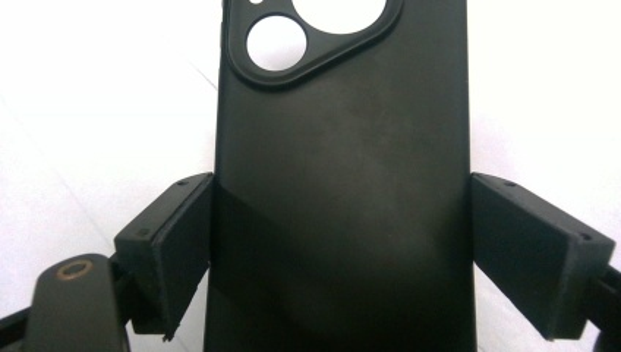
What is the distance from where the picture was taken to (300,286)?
0.259 feet

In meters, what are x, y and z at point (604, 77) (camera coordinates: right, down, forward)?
(0.148, -0.050, 0.160)

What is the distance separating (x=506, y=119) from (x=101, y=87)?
219 millimetres

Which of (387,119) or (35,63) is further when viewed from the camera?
(35,63)

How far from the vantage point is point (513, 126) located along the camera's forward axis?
0.16 metres

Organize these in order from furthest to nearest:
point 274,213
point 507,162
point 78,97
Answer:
point 78,97 → point 507,162 → point 274,213

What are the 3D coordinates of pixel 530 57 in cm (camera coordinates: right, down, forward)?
(11.6, -6.2, 16.6)

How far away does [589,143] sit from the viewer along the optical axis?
0.15 m

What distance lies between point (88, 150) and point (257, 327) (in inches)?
5.86

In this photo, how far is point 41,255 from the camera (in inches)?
6.15

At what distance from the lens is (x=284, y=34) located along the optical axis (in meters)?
0.18

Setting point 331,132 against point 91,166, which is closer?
point 331,132

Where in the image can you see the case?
(340, 184)

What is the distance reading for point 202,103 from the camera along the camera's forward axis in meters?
0.17

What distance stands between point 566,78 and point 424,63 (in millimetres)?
128

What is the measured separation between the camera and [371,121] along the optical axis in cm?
8.2

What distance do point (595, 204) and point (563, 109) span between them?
4.8cm

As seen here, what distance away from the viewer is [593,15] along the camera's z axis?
0.17m
